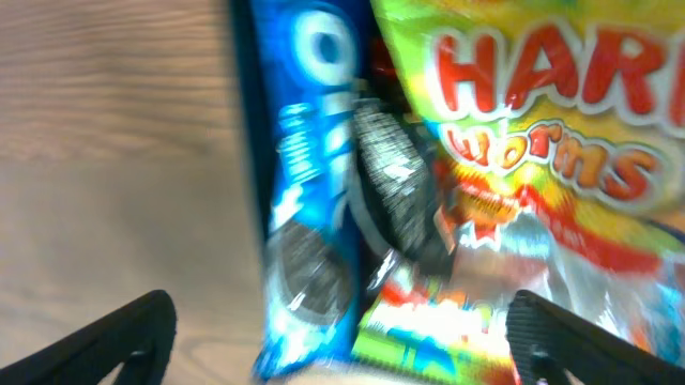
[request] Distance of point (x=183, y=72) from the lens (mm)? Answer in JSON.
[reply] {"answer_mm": 242}
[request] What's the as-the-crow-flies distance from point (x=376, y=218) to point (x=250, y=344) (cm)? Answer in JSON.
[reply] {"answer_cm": 24.8}
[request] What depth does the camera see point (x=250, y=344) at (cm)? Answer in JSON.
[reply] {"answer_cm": 32.2}
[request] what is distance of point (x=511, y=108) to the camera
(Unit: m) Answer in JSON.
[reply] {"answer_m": 0.098}
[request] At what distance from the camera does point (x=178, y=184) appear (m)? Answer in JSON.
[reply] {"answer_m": 0.285}
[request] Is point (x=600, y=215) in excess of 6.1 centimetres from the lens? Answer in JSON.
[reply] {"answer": true}
